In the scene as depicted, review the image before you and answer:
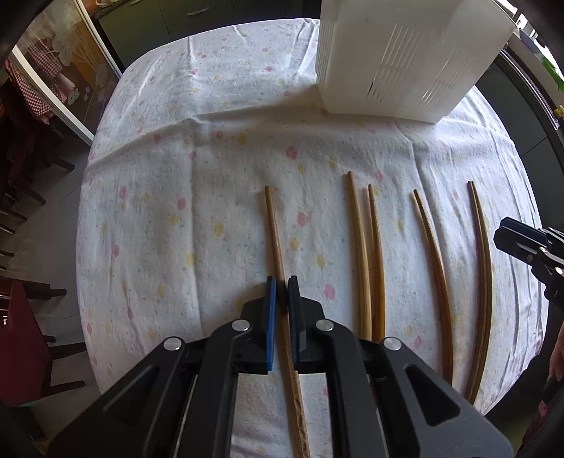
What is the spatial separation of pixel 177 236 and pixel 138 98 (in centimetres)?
18.6

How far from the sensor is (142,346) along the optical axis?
0.382 ft

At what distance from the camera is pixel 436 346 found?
0.115 meters

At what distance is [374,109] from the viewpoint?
0.495 feet

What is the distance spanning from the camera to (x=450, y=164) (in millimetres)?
150

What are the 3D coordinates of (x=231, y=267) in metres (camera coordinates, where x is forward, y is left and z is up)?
(0.131, 0.030, -0.023)

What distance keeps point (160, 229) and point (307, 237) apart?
102 millimetres

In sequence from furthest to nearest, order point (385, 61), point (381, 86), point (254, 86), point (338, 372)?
point (254, 86) > point (381, 86) > point (385, 61) > point (338, 372)

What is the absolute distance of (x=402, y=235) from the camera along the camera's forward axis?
13.5 centimetres

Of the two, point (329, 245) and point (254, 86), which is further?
point (254, 86)

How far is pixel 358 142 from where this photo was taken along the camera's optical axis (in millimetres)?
149

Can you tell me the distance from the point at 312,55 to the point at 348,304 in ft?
0.827

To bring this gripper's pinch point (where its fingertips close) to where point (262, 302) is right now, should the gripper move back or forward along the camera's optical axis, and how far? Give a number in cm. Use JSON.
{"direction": "back", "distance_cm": 3.2}

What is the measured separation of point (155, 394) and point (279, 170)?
142 mm

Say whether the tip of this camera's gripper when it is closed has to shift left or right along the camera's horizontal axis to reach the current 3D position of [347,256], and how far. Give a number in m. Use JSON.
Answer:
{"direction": "right", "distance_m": 0.043}

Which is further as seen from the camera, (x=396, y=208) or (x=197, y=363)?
(x=396, y=208)

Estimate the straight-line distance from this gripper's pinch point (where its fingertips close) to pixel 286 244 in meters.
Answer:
0.027

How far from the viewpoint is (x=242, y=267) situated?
0.430 feet

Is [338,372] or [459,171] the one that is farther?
[459,171]

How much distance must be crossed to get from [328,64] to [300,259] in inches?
5.39

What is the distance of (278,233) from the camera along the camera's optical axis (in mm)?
136

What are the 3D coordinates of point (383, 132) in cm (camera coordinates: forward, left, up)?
(15.3, -8.6, 8.2)

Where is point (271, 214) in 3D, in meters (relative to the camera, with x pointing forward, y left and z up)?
(0.139, 0.006, 0.011)

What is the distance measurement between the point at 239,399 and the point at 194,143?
19.0cm

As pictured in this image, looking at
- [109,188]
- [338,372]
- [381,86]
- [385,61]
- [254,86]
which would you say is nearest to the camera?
[338,372]

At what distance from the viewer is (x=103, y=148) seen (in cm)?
15.6

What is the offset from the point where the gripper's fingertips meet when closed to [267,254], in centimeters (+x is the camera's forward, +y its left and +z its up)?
(0.2, 0.7, 2.0)
